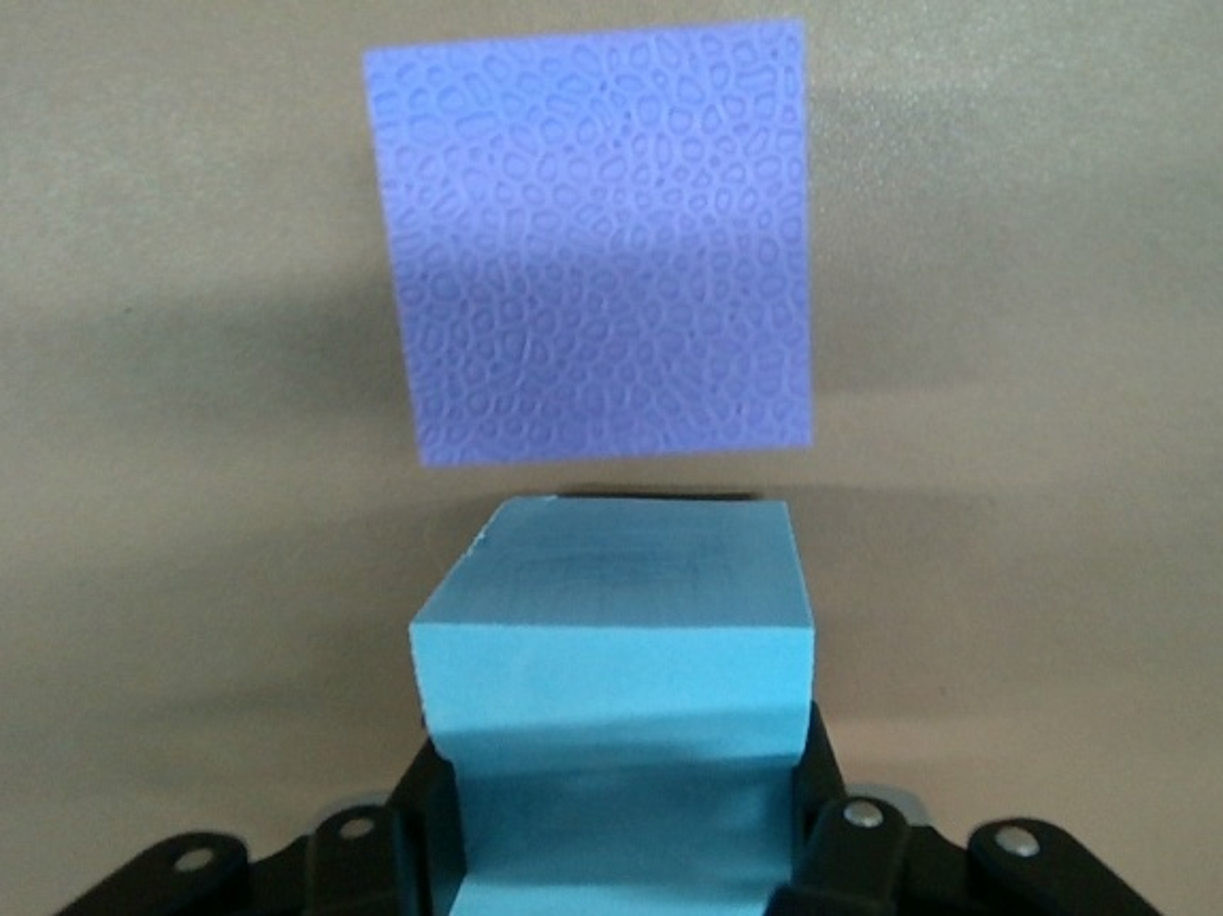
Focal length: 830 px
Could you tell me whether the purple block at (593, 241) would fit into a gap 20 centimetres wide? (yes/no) Yes
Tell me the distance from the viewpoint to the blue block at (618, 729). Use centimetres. About 13.2 centimetres
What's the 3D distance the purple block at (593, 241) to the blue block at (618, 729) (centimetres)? About 9.3 centimetres
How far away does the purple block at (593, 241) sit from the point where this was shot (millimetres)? About 166 millimetres
